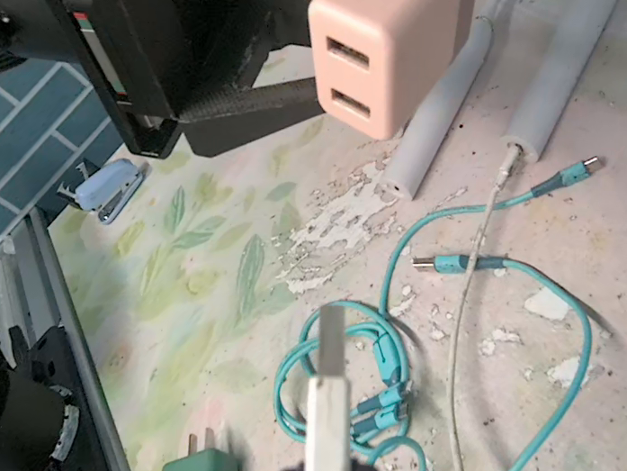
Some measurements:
Does pixel column 420, row 162 or pixel column 461, row 327 sit farther from the camera?
=> Pixel column 420, row 162 is more distant.
Does pixel column 435, row 387 or pixel column 250, row 318 sit farther from the camera?
=> Pixel column 250, row 318 is more distant.
Does pixel column 46, row 417 or pixel column 405, row 387 sit farther from the camera?
=> Pixel column 46, row 417 is more distant.
Estimate the real-world distance between pixel column 405, row 387 and pixel column 46, row 417. Round it.
=> 27 cm or so.
What is the true 3D distance from pixel column 250, row 318 to pixel column 613, row 86? Round it.
=> About 27 cm apart.
In this picture, how far from the camera is pixel column 613, row 86? Round it.
=> I'd say 36 cm.
